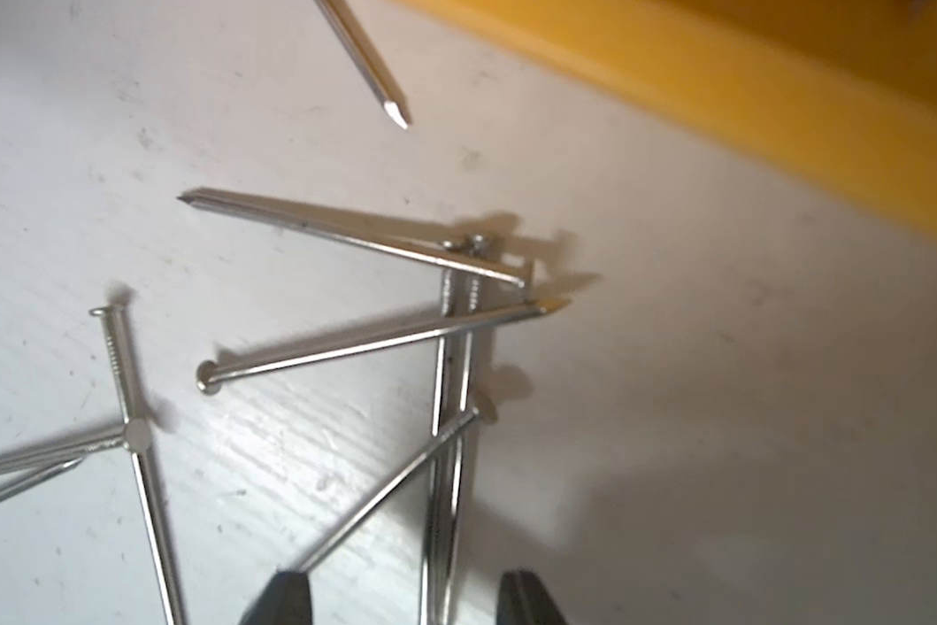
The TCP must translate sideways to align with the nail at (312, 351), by 1.8 cm to the left.
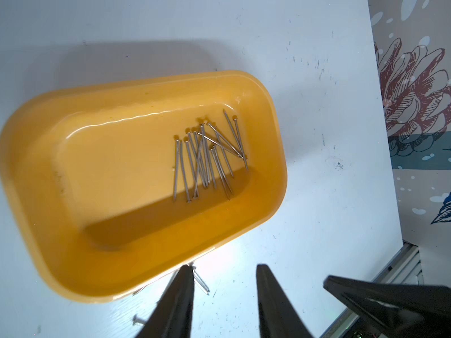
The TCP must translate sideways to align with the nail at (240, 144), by 1.9 cm to the right.
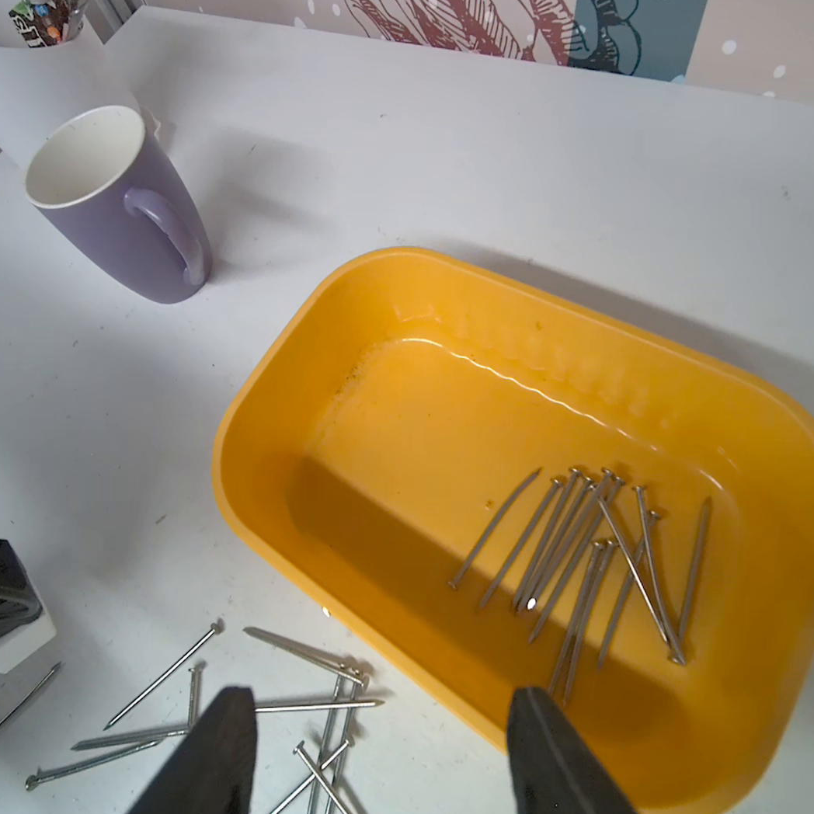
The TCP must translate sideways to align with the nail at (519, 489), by 7.1 cm to the right.
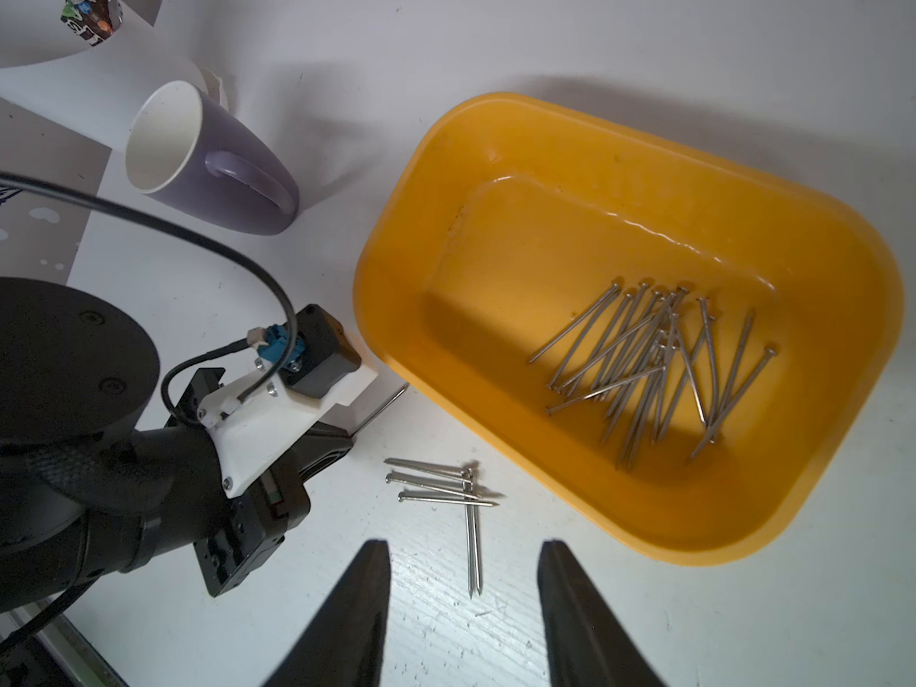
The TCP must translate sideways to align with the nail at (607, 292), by 9.0 cm to the right.
